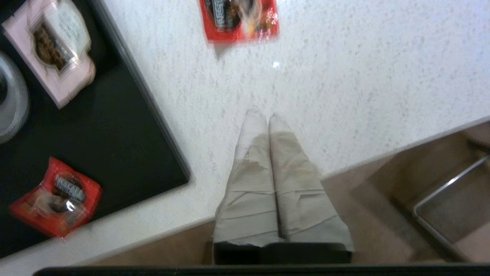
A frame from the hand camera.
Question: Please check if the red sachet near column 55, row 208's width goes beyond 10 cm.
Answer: no

